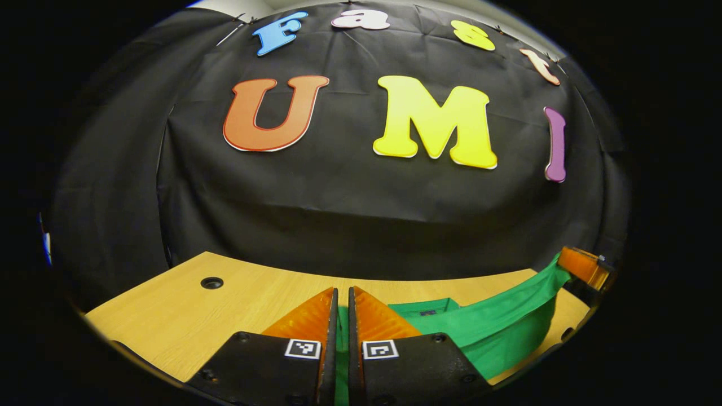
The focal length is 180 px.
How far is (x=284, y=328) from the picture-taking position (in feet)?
0.236

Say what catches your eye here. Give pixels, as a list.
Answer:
- wooden table [168,315]
- green shirt [497,327]
- black cloth wall [349,215]
